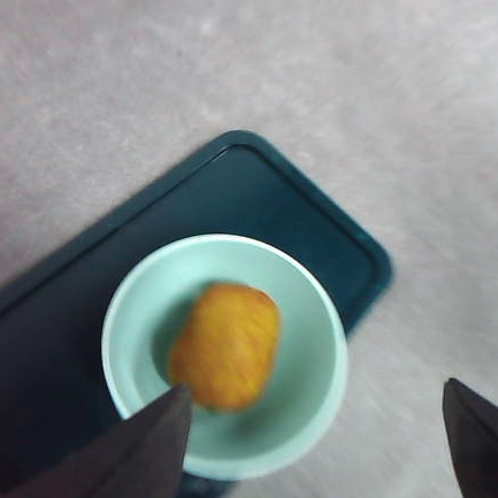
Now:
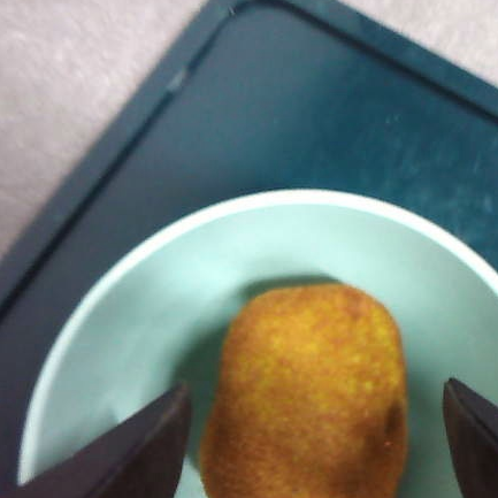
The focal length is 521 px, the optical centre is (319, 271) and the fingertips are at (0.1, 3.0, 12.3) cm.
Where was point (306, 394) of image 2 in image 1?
[234, 328]
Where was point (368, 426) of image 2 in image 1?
[259, 350]
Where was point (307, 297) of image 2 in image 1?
[240, 289]
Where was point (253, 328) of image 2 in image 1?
[213, 295]
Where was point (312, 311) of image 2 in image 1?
[242, 294]
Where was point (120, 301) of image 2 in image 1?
[152, 273]
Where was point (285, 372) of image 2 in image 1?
[225, 316]
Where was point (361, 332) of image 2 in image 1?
[264, 310]
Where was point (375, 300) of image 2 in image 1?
[272, 301]
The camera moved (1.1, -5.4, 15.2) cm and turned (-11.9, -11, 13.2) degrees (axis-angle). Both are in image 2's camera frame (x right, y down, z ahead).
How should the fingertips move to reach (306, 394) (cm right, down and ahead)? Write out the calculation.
In image 1: (234, 328)
Lens distortion: small
With the camera's turn undone = (234, 328) rotated by (11.9, 11, -13.2) degrees = (337, 226)
Disparity in y = 226 - 394 = -168 px
Pixels from centre = 226 - 271 = -45 px
Depth = (focal length * move down - pixels from centre * move ahead) / disparity = (521 * (-5.4) - (-45) * 15.2) / (-168) = (-2813.4 - (-684)) / (-168) = -2129.4 / (-168) = 12.7 cm
Right of the camera = (x - centre x) * depth / focal length = (306 - 319) * 12.7 / 521 = -0.3 cm
Down from the camera = (y - centre y) * depth / focal length = (394 - 271) * 12.7 / 521 = 3.0 cm
From the fingertips = (right, down, depth) - fingertips = (-0.3, 3.0, 12.7) - (0.1, 3.0, 12.3) = (-0.4, 0.0, 0.4) cm
Between the fingers? yes
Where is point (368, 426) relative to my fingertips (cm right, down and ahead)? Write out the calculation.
In image 1: (259, 350)
Lens distortion: small
With the camera's turn undone = (259, 350) rotated by (11.9, 11, -13.2) degrees = (366, 242)
Disparity in y = 242 - 426 = -184 px
Pixels from centre = 242 - 271 = -29 px
Depth = (focal length * move down - pixels from centre * move ahead) / disparity = (521 * (-5.4) - (-29) * 15.2) / (-184) = (-2813.4 - (-440.8)) / (-184) = -2372.6 / (-184) = 12.9 cm
Right of the camera = (x - centre x) * depth / focal length = (368 - 319) * 12.9 / 521 = 1.2 cm
Down from the camera = (y - centre y) * depth / focal length = (426 - 271) * 12.9 / 521 = 3.8 cm
From the fingertips = (right, down, depth) - fingertips = (1.2, 3.8, 12.9) - (0.1, 3.0, 12.3) = (1.1, 0.8, 0.6) cm
Between the fingers? maybe
